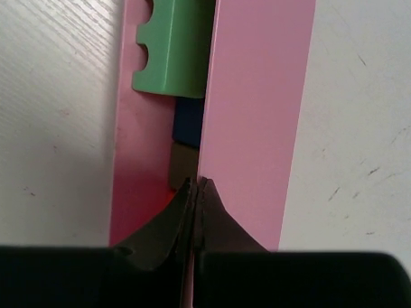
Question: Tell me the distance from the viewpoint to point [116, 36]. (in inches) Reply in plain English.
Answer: Point [116, 36] is at a depth of 8 in.

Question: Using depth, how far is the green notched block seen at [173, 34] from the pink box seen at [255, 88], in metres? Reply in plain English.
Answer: The Euclidean distance from the green notched block seen at [173, 34] to the pink box seen at [255, 88] measures 0.05 m.

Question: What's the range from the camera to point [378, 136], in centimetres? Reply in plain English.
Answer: The distance from the camera to point [378, 136] is 30 cm.

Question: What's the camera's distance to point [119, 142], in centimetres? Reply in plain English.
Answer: In this image, the depth of point [119, 142] is roughly 20 cm.

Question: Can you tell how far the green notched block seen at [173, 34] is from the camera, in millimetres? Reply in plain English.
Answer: The green notched block seen at [173, 34] has a depth from the camera of 168 mm.

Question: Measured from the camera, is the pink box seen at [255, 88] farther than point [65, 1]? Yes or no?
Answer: No.

